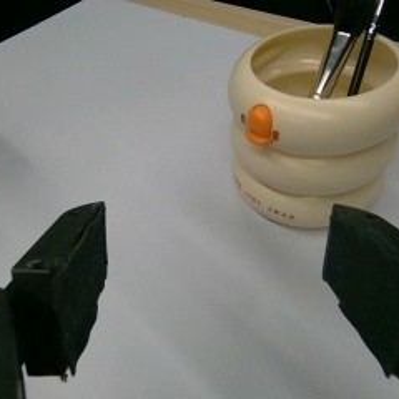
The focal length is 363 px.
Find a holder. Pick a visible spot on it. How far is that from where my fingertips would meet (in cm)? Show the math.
Where the fingertips would meet: at (209, 220), depth ~ 11.2 cm
Holder: at (318, 125), depth ~ 17.8 cm
Ahead = object depth - fingertip depth = 17.8 - 11.2 = 6.6 cm
Right of the fingertips ~ 5.9 cm
Down from the fingertips ~ -4.3 cm
Total distance = sqrt(ahead**2 + right**2 + down**2) = sqrt(6.6**2 + 5.9**2 + (-4.3)**2) = 9.8 cm
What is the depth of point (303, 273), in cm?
22.4
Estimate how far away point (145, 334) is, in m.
0.21
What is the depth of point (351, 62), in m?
0.23
